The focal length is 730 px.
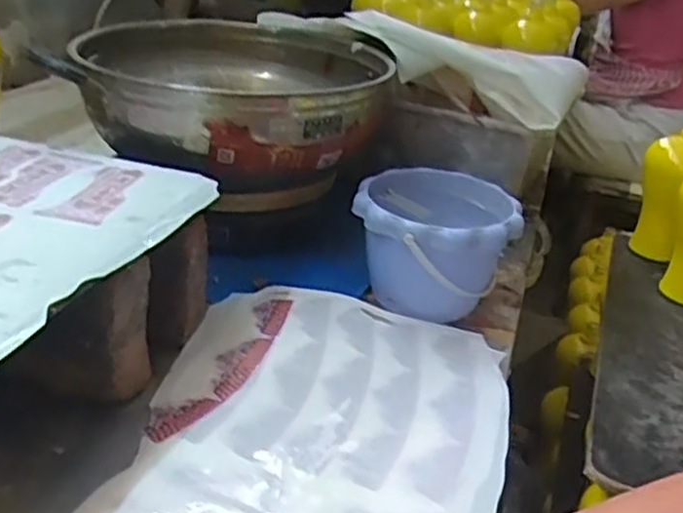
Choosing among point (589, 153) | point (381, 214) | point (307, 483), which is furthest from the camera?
point (589, 153)

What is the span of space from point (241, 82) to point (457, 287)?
0.402 meters

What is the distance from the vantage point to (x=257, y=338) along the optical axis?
2.134ft

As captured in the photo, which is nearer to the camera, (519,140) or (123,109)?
(123,109)

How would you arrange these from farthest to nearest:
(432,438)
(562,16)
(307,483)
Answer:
1. (562,16)
2. (432,438)
3. (307,483)

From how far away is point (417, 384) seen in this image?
0.633 m

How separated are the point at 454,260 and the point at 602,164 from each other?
6.714 feet

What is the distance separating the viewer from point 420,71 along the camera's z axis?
0.939 m

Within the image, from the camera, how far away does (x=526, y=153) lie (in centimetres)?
94.1

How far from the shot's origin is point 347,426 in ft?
1.865

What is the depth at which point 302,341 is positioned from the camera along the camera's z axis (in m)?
0.653

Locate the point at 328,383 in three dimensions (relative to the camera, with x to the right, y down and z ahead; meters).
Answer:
(-0.011, 0.108, 0.616)

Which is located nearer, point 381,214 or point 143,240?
point 143,240

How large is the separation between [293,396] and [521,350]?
23.12 inches

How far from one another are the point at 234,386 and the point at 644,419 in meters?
0.429

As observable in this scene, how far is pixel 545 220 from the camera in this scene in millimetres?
2581

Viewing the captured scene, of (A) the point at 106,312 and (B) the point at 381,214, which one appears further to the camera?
(B) the point at 381,214

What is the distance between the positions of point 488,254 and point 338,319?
0.504 feet

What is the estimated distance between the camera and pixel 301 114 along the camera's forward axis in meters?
0.692

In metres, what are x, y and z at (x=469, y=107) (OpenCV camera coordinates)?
(0.170, -0.197, 0.970)

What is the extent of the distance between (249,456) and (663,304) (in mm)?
707

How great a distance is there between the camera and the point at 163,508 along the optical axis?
0.472 meters

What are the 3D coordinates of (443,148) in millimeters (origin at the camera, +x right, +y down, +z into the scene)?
(138, -145, 984)
